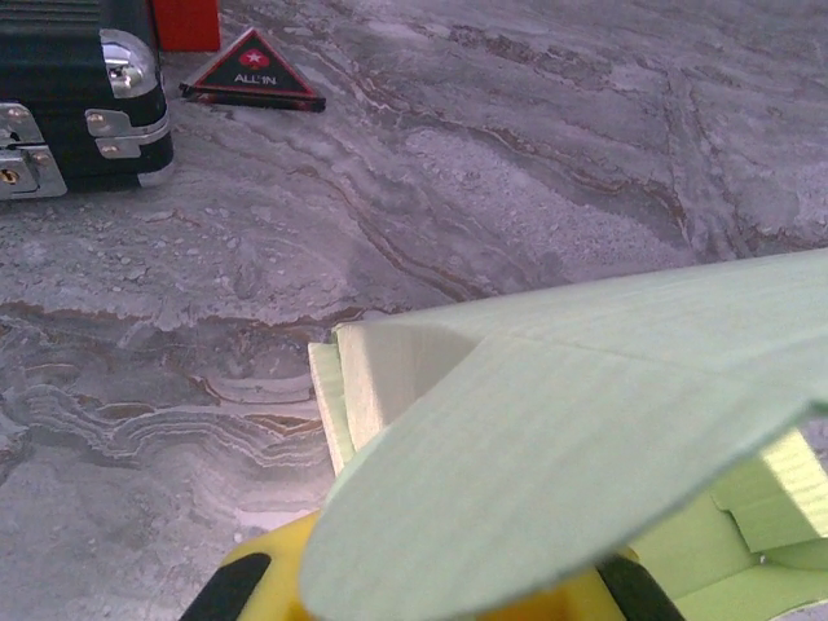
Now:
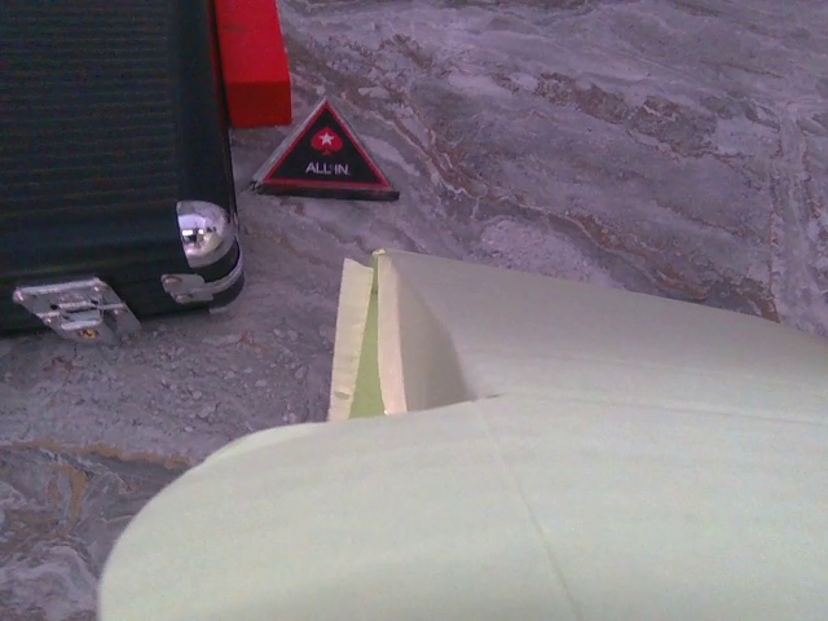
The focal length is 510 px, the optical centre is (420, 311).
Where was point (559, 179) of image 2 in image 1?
[475, 101]
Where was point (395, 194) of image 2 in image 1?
[321, 102]
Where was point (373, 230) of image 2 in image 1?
[302, 133]
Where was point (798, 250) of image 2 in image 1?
[695, 160]
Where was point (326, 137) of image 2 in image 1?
[254, 56]
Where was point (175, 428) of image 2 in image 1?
[102, 289]
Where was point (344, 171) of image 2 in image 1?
[272, 82]
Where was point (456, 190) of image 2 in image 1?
[379, 106]
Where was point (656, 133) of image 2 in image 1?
[560, 72]
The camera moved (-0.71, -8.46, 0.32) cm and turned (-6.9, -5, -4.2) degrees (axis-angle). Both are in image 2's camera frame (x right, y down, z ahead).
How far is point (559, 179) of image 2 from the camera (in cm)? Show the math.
Match in image 1: (475, 101)
Lens distortion: small
Without the rotation = (475, 101) rotated by (6.9, 5, 4.2) degrees = (544, 28)
Disparity in y = 28 - 179 = -151 px
Pixels from centre = 28 - 311 = -283 px
Depth = (focal length · move down - pixels from centre · move ahead) / disparity = (510 · (-8.46) - (-283) · 0.32) / (-151) = (-4314.6 - (-90.56)) / (-151) = -4224.04 / (-151) = 28.0 cm
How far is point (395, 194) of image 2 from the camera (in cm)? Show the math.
Match in image 1: (321, 102)
Lens distortion: small
Without the rotation = (321, 102) rotated by (6.9, 5, 4.2) degrees = (381, 24)
Disparity in y = 24 - 194 = -170 px
Pixels from centre = 24 - 311 = -287 px
Depth = (focal length · move down - pixels from centre · move ahead) / disparity = (510 · (-8.46) - (-287) · 0.32) / (-170) = (-4314.6 - (-91.84)) / (-170) = -4222.76 / (-170) = 24.8 cm
